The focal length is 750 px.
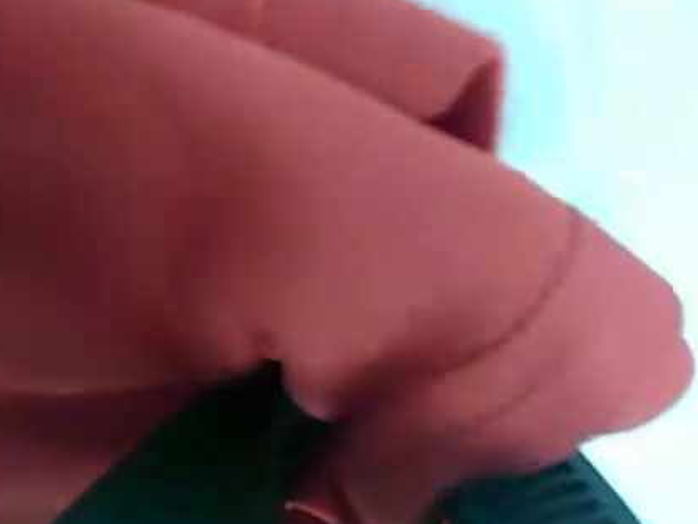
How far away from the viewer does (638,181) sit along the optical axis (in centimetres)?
9.5

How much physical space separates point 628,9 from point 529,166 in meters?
0.022

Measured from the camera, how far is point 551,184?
0.319 ft

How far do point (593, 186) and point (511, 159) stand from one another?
0.037 ft

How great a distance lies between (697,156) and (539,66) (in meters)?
0.023

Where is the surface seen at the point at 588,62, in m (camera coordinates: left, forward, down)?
(-0.028, 0.086, -0.023)

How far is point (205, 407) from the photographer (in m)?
0.109

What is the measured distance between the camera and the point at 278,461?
102mm

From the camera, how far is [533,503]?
0.090 meters

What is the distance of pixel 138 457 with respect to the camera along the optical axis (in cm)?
9.8

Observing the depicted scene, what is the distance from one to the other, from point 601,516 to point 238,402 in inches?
2.04

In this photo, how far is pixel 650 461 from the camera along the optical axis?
0.128m

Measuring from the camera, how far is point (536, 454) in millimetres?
94

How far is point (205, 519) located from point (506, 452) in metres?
0.037

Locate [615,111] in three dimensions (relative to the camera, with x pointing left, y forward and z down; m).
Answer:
(-0.032, 0.089, -0.018)

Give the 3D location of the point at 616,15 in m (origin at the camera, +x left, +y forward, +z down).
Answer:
(-0.030, 0.082, -0.027)

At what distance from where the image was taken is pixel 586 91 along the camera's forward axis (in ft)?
0.289
